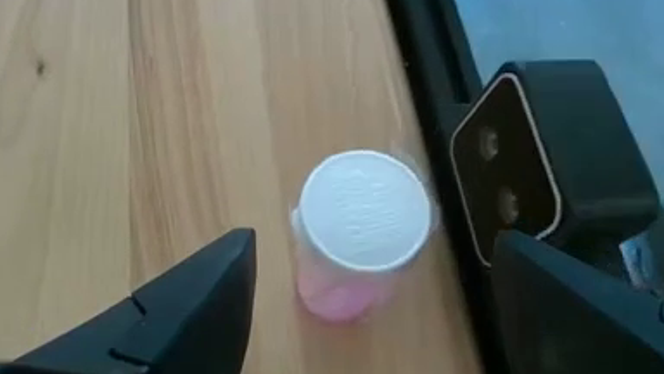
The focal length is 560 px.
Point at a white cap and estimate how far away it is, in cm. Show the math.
Position in the image: (365, 212)
Edge pixels: (298, 211), (431, 211)
Apparent size = 431 - 298 = 133 px
True size ~ 2.7 cm
Distance = focal length * true size / apparent size = 560 * 2.7 / 133 = 11.4 cm
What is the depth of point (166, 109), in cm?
19.2
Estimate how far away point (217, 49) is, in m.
0.21
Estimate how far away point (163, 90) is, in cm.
19.5
